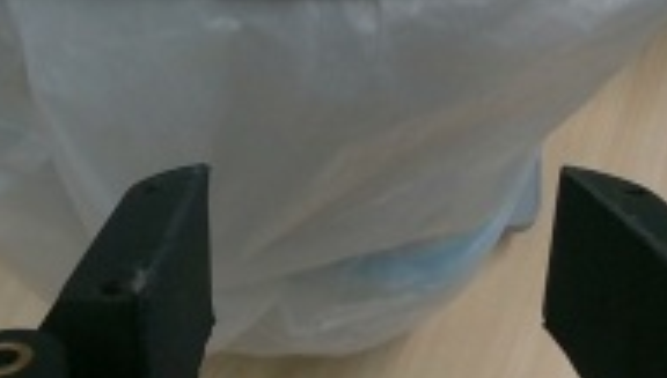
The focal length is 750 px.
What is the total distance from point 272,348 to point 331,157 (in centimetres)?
11.4

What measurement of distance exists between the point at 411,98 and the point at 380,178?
0.034 meters

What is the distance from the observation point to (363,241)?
0.693 ft

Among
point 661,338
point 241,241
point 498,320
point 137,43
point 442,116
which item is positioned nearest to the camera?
point 661,338

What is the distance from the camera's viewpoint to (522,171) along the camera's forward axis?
0.241 m

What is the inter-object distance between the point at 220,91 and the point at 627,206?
0.087 m

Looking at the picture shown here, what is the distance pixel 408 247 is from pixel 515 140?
6.0 cm

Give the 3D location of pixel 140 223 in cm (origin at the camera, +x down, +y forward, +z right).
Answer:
(0.4, 8.6, -2.2)

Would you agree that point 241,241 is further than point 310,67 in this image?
Yes

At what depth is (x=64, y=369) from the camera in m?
0.065

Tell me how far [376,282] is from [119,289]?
184 millimetres

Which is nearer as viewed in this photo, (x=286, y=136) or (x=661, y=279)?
(x=661, y=279)

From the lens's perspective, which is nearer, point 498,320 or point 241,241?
point 241,241

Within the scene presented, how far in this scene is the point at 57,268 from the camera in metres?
0.208

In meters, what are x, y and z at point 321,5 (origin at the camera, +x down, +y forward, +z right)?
(-0.034, 0.140, -0.002)

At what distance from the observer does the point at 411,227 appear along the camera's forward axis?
0.706 ft

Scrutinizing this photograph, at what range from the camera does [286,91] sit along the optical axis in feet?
0.497

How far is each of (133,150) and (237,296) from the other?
0.076 m

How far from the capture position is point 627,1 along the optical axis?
0.159m

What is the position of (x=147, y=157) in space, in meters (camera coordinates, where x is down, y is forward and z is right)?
(-0.007, 0.162, -0.040)

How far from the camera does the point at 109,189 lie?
167 millimetres

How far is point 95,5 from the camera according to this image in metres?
0.140

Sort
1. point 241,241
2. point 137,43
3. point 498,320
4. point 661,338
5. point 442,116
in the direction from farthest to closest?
1. point 498,320
2. point 241,241
3. point 442,116
4. point 137,43
5. point 661,338
